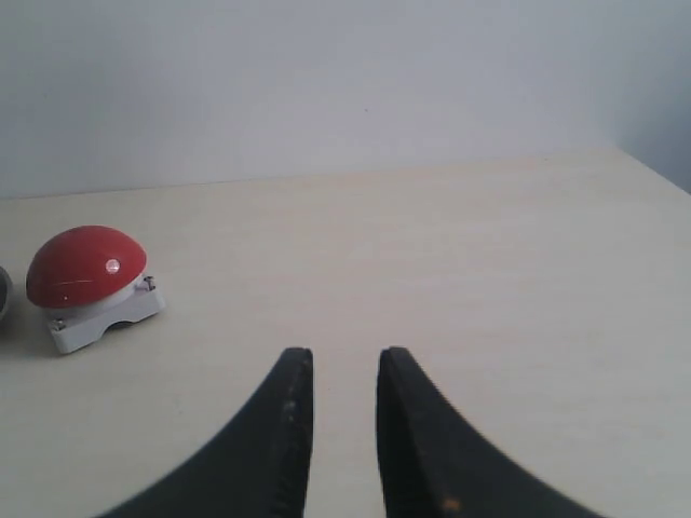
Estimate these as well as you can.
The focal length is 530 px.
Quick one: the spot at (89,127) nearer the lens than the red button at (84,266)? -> no
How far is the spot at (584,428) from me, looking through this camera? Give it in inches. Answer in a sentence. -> Measured from the camera, the spot at (584,428) is 13.0 in away.
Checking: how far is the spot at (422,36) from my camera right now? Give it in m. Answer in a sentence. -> Measured from the camera, the spot at (422,36) is 0.615 m away.
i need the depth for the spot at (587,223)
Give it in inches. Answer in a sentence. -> The camera sees the spot at (587,223) at a depth of 21.6 in.
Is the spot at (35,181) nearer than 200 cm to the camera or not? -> yes
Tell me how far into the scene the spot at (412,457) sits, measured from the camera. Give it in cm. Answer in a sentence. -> Seen from the camera, the spot at (412,457) lies at a depth of 7.7 cm.
